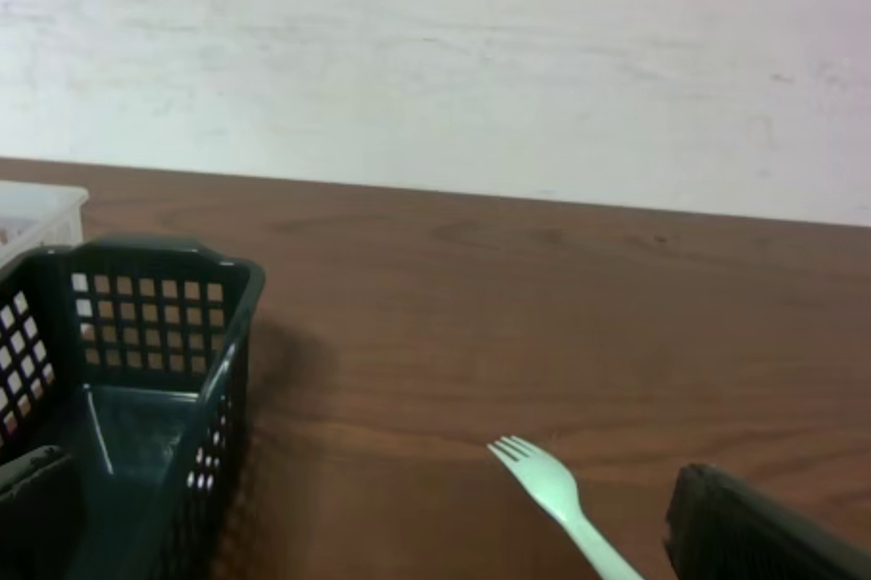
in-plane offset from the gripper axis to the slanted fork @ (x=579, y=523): Right: 96 millimeters, down: 153 millimeters
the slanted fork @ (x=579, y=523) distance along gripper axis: 145 millimeters
